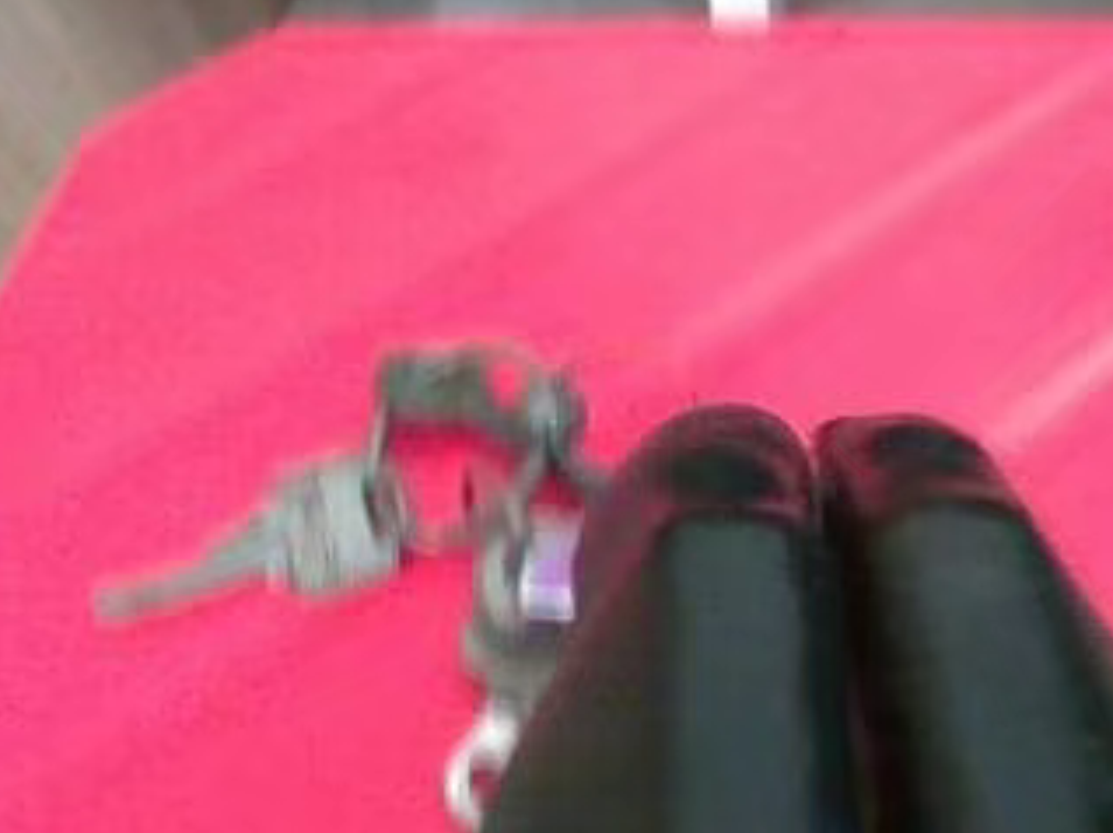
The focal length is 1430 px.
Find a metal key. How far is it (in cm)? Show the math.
Location: (320, 537)
Opposite edges: (102, 619), (401, 500)
Size in pixels = sqrt((401 - 102)^2 + (619 - 500)^2) = 322 px
True size: about 4.9 cm
Distance = focal length * true size / size in pixels = 1430 * 4.9 / 322 = 21.8 cm
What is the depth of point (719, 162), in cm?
26.1
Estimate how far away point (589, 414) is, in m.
0.227
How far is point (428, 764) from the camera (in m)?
0.195
